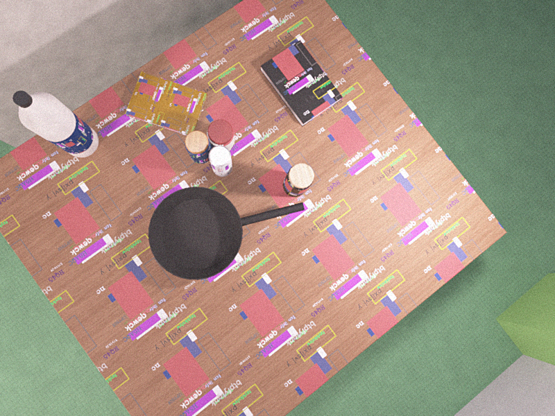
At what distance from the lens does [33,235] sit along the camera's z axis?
1090mm

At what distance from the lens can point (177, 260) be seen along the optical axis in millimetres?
1107

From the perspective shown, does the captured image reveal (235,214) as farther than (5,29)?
No

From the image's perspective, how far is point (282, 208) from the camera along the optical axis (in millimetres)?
1087

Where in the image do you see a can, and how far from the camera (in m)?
[220,161], 1.016 m

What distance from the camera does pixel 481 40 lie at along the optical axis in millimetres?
1942

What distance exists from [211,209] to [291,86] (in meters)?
0.405

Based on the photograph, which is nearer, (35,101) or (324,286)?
(35,101)

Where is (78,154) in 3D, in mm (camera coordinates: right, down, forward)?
(-519, -138, 1095)

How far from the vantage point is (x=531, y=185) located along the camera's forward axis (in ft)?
6.159

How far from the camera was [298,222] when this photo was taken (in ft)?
3.767

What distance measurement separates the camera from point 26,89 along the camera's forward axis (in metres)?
1.448

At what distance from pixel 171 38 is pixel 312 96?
2.909 ft

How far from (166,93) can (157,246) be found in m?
0.415

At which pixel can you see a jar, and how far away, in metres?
(220, 134), 1.064 metres

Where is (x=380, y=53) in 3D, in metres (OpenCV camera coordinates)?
(0.464, -0.698, 1.896)

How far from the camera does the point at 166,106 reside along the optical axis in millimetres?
1144

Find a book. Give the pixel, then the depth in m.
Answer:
(166, 104), 1.144 m

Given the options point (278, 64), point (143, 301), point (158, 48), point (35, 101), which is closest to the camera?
point (35, 101)

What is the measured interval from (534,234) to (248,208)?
1.408 meters
